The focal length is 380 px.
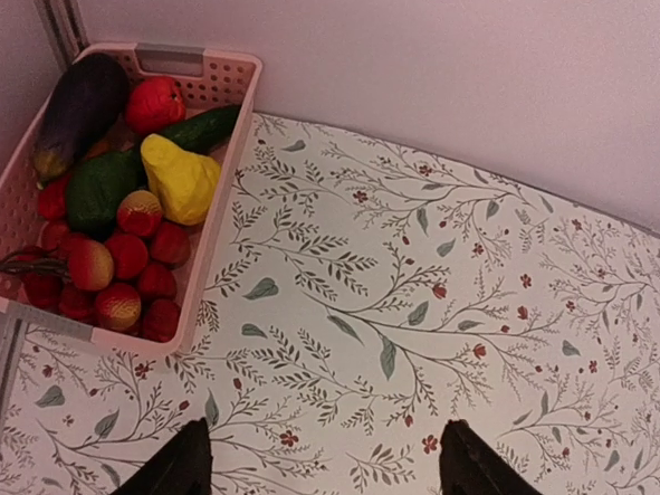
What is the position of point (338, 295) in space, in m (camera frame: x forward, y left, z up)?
(0.350, -0.008, -0.044)

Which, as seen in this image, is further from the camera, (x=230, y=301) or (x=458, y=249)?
(x=458, y=249)

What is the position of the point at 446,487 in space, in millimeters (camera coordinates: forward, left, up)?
(85, -31, -65)

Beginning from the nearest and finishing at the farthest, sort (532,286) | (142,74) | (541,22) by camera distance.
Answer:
1. (541,22)
2. (142,74)
3. (532,286)

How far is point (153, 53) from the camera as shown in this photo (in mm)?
336

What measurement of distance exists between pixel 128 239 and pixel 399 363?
0.256 m

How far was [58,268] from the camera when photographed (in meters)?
0.241

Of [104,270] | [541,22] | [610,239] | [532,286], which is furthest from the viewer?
[610,239]

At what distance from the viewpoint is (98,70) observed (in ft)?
0.936

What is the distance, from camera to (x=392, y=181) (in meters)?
0.415

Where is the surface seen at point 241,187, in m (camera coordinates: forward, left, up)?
(0.378, 0.090, 0.062)

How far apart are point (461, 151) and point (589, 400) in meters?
0.341

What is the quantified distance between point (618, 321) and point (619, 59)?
32.5 cm

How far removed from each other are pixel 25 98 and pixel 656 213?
88.2 cm

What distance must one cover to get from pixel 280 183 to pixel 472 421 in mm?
306

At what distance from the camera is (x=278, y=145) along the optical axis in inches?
16.05

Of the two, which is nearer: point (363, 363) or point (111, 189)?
point (111, 189)

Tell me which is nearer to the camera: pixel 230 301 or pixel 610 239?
pixel 230 301

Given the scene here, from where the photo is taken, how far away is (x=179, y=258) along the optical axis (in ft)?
1.026

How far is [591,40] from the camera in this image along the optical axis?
10.58 inches

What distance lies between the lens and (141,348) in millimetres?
223

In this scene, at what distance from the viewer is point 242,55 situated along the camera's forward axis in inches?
13.53

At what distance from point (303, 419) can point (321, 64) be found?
33.7 cm
